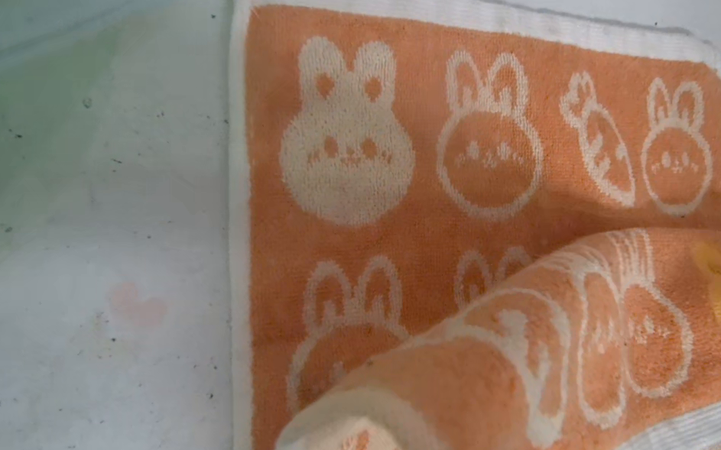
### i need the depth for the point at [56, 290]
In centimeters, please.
It's about 17.9 cm away.

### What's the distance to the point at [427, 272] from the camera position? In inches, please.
8.1 in from the camera.

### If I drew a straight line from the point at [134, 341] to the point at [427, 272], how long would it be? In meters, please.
0.100 m

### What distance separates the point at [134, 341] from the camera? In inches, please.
7.2 in, roughly.

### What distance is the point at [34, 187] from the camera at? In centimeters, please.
The point at [34, 187] sits about 17.7 cm away.

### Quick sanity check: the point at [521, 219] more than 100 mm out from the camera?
yep

